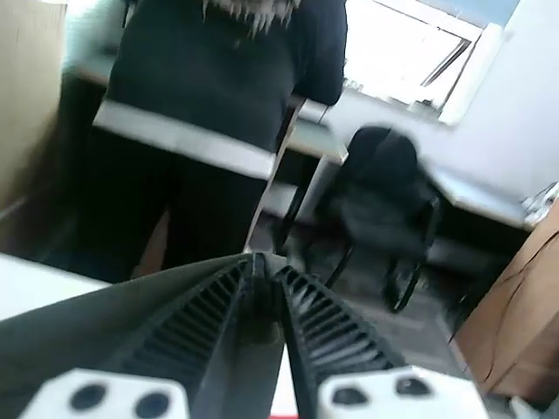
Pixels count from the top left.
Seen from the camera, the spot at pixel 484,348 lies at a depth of 1887 mm.
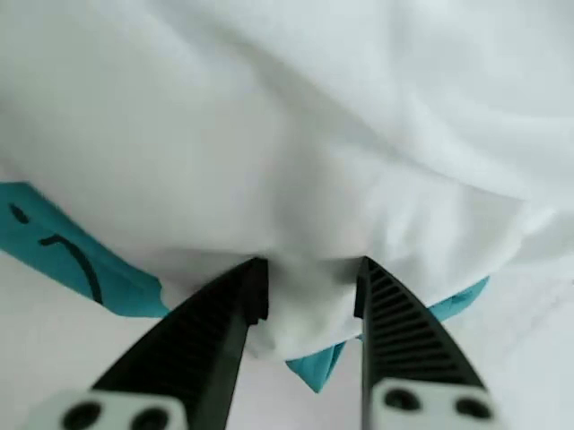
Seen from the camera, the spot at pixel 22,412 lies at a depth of 180 mm.
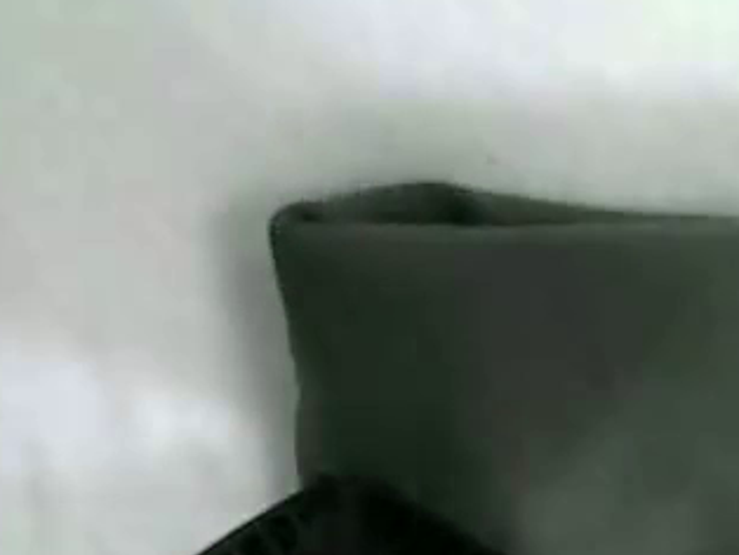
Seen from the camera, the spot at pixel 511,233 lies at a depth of 121 mm.
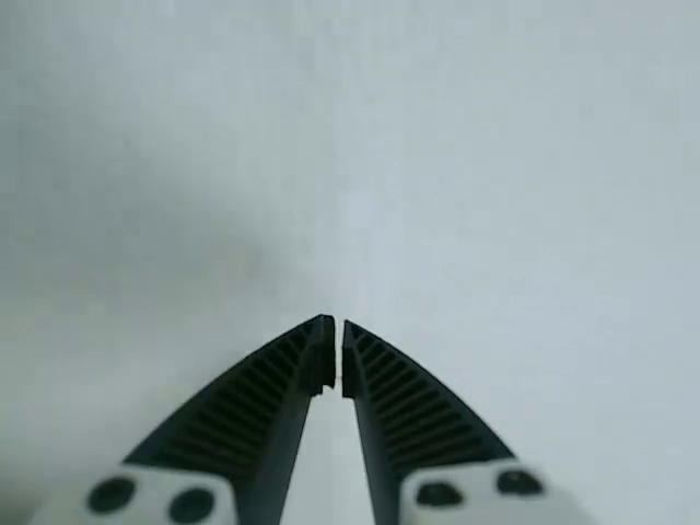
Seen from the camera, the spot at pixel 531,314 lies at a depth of 187 mm.
